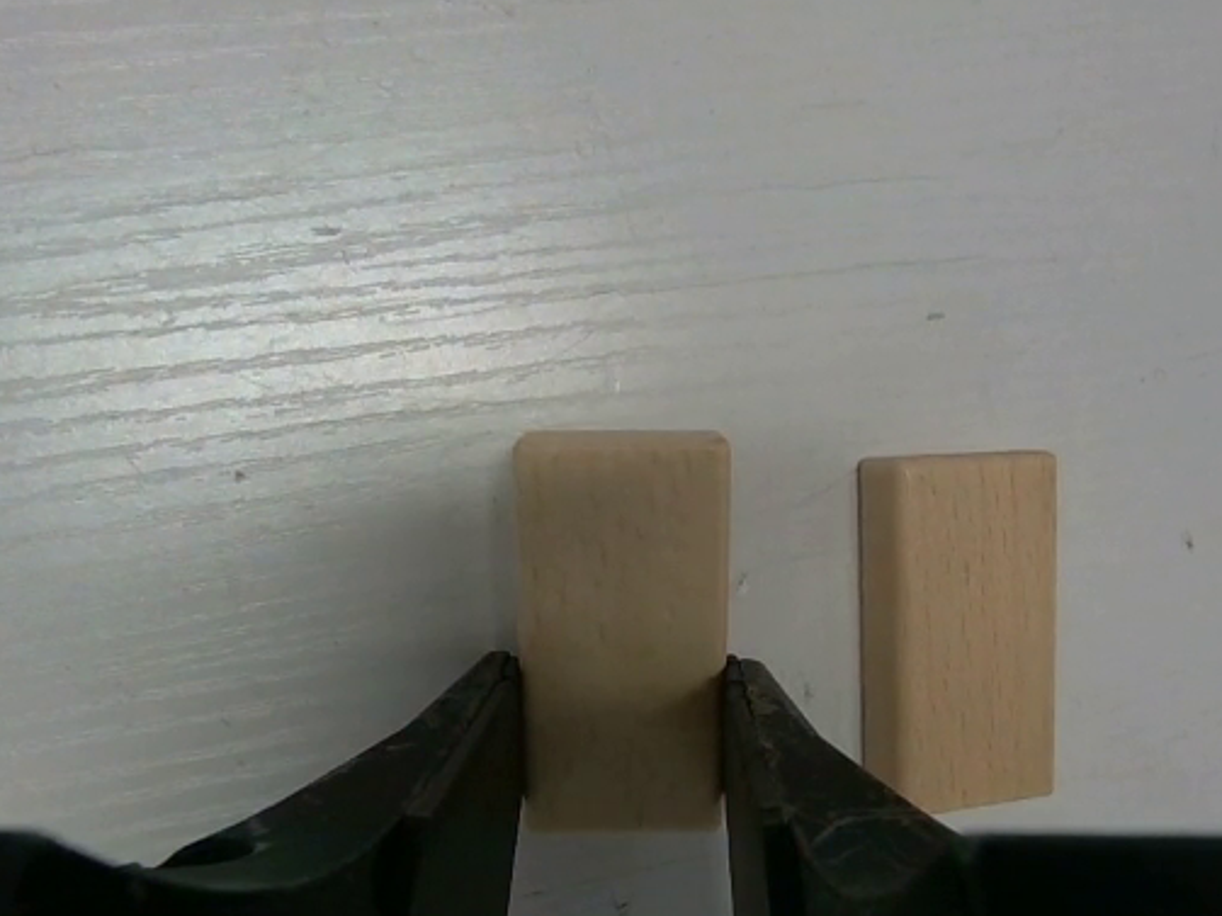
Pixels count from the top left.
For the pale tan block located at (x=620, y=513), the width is 1.1 inches.
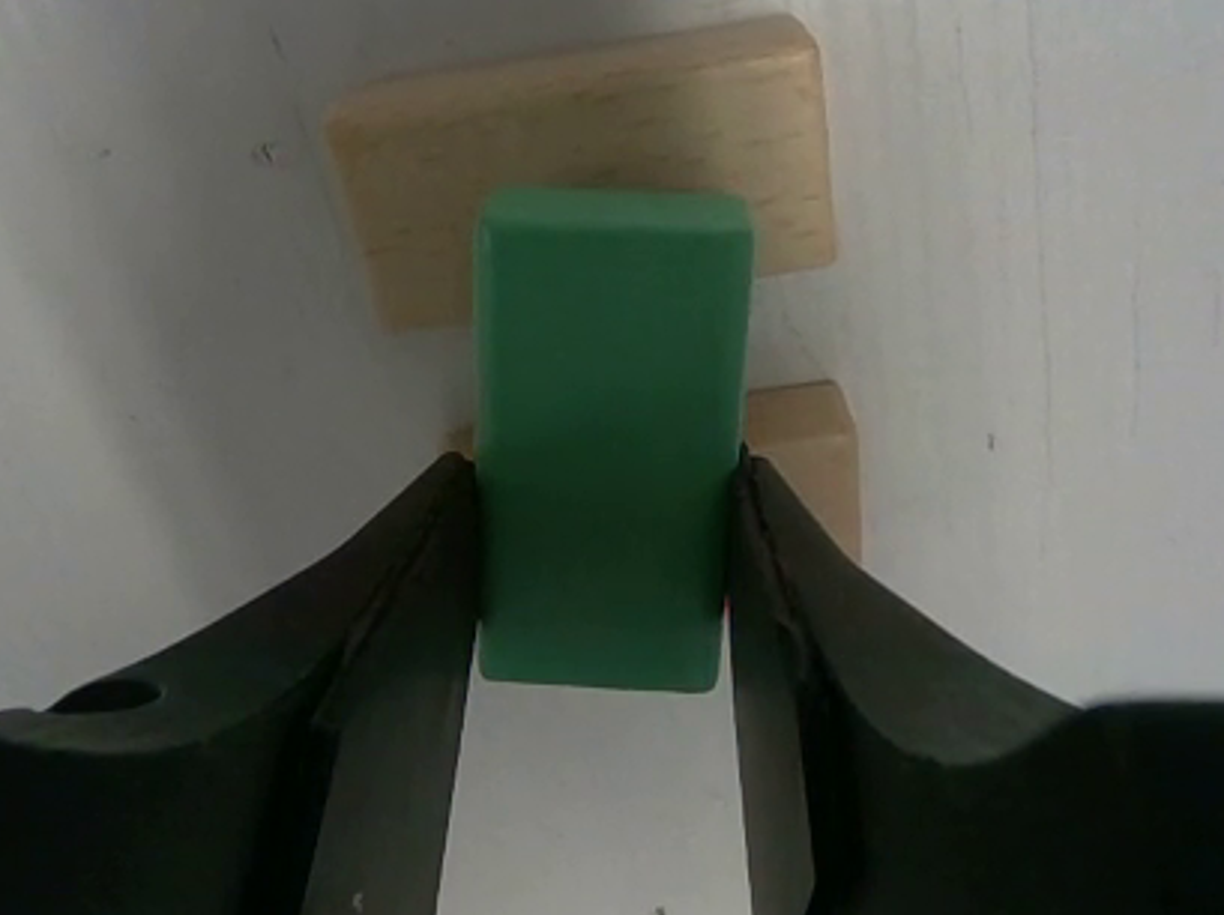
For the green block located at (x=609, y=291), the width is 1.2 inches.
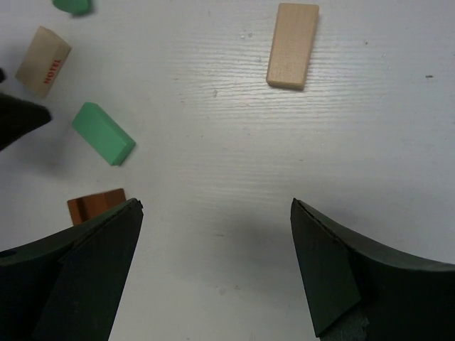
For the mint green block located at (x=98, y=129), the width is 1.3 inches.
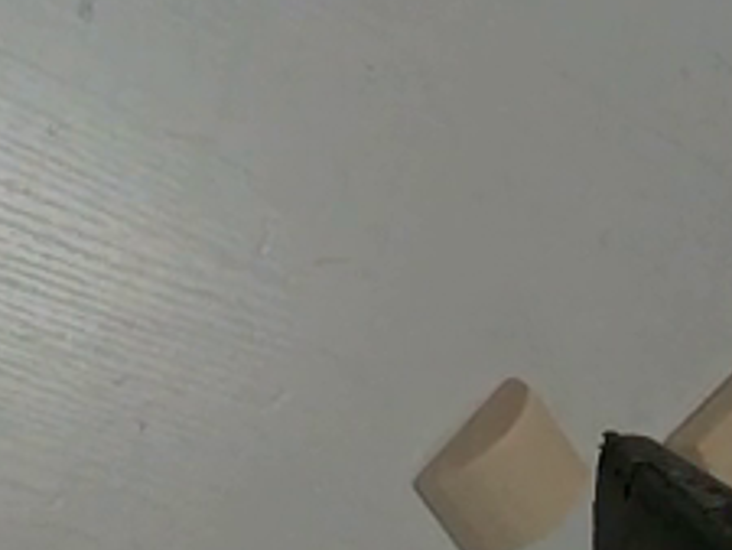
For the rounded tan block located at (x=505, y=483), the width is 1.6 inches.
